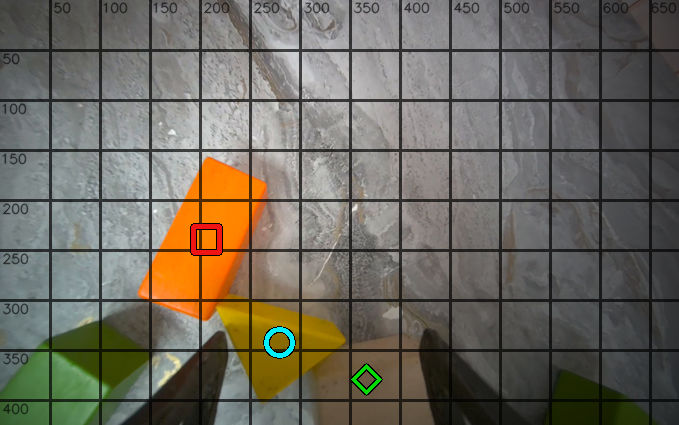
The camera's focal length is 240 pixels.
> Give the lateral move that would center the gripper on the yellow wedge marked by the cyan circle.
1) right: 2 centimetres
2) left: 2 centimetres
2) left: 2 centimetres
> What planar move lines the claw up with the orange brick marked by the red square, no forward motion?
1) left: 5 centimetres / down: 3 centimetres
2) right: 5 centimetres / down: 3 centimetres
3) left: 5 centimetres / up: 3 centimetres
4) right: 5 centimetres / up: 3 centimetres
3) left: 5 centimetres / up: 3 centimetres
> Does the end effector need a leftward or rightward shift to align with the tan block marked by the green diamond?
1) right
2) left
1) right
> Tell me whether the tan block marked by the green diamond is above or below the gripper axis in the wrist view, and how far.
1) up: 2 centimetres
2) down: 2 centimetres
2) down: 2 centimetres
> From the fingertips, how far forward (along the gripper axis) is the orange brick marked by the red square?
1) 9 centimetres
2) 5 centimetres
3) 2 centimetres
3) 2 centimetres
